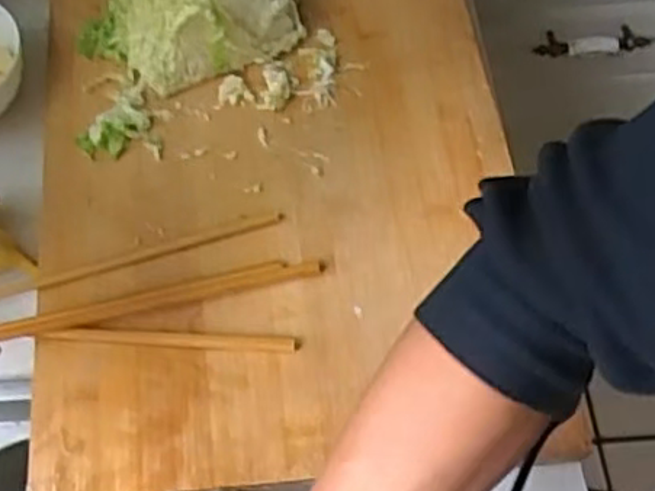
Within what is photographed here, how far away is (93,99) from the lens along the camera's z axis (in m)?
0.653

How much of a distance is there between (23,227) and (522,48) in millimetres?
549

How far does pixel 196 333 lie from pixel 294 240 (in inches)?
3.66

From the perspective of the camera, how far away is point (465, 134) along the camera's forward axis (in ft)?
2.120

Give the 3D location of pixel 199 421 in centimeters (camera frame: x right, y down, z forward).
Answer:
(-7.9, 10.8, 53.0)

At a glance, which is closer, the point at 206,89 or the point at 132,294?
the point at 132,294

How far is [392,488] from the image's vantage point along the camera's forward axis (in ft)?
1.110

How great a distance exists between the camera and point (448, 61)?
67.5 cm

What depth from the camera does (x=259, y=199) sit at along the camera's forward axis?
60.9cm

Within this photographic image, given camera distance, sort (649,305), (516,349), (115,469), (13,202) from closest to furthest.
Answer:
(649,305), (516,349), (115,469), (13,202)

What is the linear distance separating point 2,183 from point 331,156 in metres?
0.246

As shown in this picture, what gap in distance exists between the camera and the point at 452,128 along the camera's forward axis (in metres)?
0.648

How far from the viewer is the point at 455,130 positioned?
0.648m

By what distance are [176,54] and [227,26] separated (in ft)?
0.139

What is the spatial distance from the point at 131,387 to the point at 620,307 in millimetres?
332

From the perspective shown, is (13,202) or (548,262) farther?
(13,202)

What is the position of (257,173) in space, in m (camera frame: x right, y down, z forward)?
(-0.050, -0.051, 0.621)

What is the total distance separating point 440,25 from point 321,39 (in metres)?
0.094

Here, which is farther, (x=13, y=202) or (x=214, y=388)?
(x=13, y=202)

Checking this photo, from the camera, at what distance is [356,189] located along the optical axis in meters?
0.619

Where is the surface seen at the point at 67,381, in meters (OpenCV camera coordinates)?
(-0.164, 0.085, 0.537)

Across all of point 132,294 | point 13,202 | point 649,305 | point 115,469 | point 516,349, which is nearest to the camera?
point 649,305

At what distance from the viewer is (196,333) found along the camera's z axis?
0.556 m
